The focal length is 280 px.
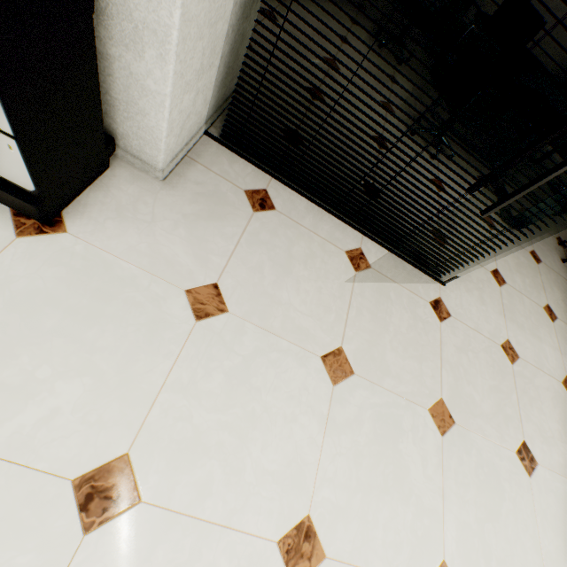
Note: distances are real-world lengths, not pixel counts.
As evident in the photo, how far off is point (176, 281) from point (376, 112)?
1.29 m

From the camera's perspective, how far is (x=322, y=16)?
336cm

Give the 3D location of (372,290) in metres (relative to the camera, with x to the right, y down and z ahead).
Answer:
(0.58, 0.04, 1.84)

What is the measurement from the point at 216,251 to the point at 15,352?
852 mm

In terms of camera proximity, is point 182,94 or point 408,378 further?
point 408,378

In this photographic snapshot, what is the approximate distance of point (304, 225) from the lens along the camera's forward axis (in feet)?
5.94

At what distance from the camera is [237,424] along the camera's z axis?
1171 millimetres

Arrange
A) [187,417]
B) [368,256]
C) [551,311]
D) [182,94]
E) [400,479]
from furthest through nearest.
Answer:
[551,311] > [368,256] > [400,479] > [182,94] > [187,417]

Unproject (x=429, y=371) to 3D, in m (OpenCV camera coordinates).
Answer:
(0.91, 0.55, 1.77)

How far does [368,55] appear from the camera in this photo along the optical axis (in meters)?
3.51

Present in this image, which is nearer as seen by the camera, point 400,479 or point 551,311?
point 400,479

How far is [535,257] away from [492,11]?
4.83 meters

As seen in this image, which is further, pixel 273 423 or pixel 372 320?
pixel 372 320

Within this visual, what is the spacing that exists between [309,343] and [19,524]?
46.4 inches

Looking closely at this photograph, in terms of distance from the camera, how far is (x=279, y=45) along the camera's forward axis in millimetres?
2623

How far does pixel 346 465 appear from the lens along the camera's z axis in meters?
1.30

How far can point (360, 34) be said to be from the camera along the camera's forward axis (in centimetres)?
368

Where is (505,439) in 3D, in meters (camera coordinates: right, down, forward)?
(1.42, 1.00, 1.82)

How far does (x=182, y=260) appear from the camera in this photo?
4.45 ft

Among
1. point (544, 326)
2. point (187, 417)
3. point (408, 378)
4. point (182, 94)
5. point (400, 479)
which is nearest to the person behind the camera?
point (187, 417)

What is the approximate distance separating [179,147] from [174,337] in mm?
1001

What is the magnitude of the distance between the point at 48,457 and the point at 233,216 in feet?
4.10

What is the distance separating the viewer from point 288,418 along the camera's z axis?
1271 millimetres
